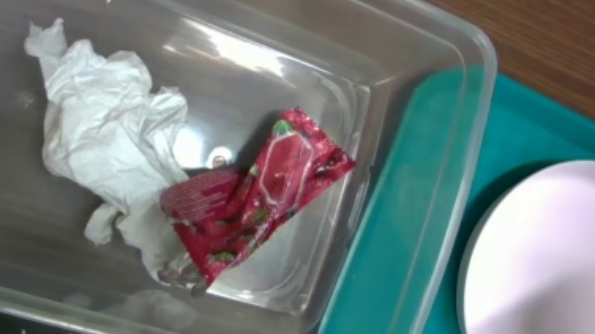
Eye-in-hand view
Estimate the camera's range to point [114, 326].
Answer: 20.8 cm
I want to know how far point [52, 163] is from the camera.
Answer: 25.3 cm
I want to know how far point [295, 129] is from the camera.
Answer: 32.0 cm
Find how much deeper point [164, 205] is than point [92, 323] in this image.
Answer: 6.5 cm
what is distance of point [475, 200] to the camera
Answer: 39.1 cm
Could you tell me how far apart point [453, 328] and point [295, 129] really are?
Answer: 18.8 cm
